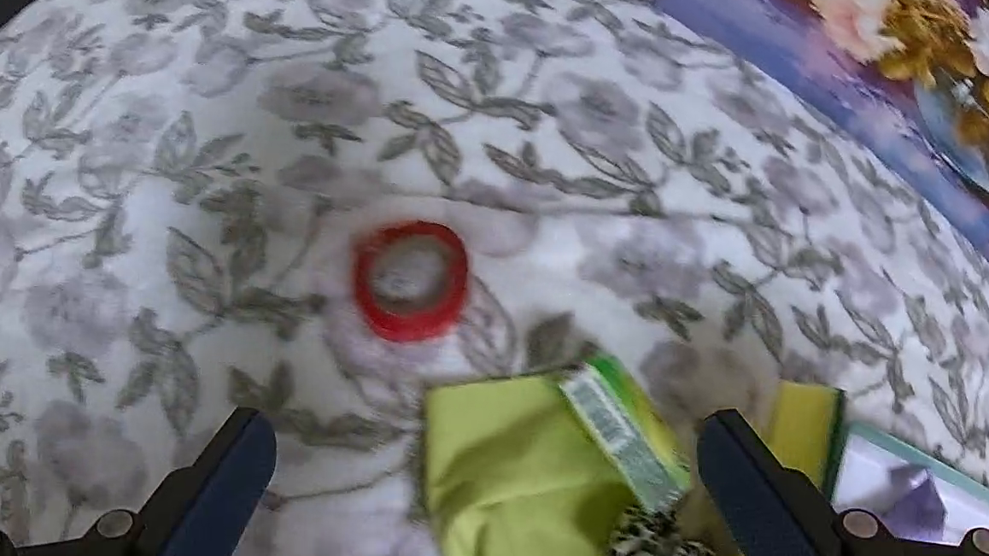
Now determine: the green cloth or the floral bedcover, which is farther from the camera? Answer: the floral bedcover
Tell me if the red tape roll is wider than 30 mm. Write 1 for yes and 0 for no. Answer: 1
I'd like the distance from the camera to the red tape roll. (Unit: millimetres) Answer: 245 mm
